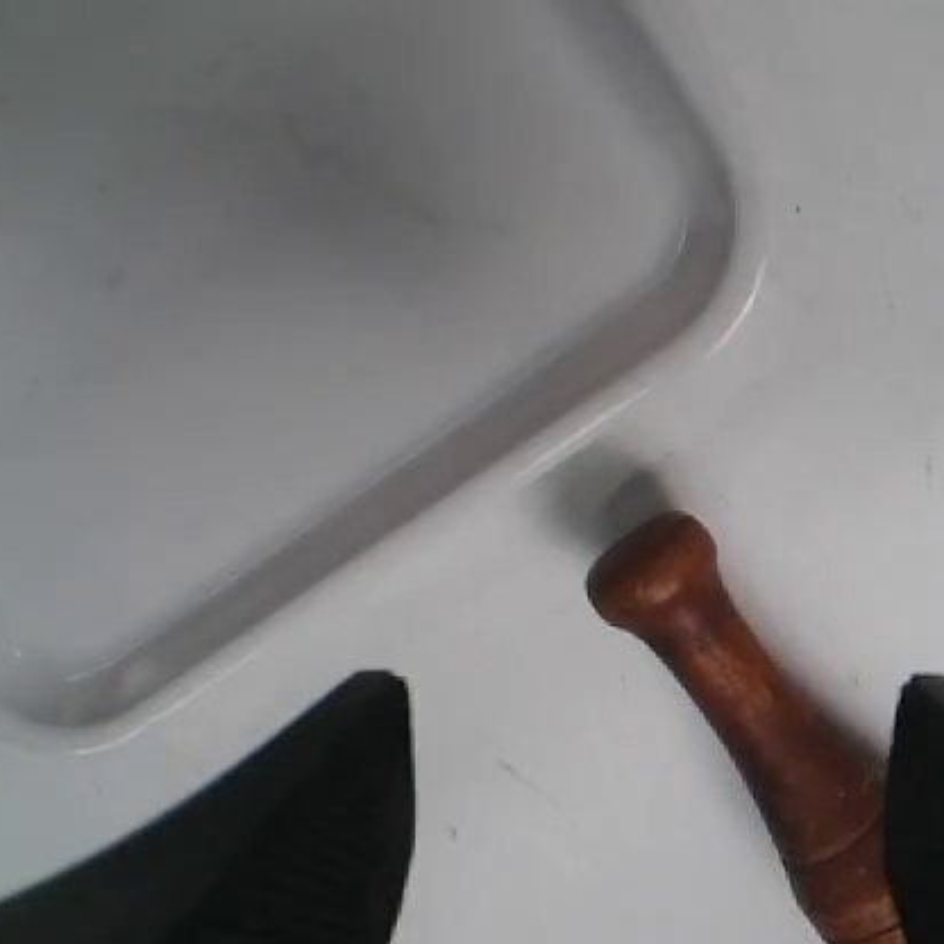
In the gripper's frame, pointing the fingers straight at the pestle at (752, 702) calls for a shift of 1.9 centimetres right and 3.0 centimetres down.
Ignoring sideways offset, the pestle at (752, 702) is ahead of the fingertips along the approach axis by 7.2 centimetres.
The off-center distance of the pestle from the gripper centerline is 1.9 centimetres right.
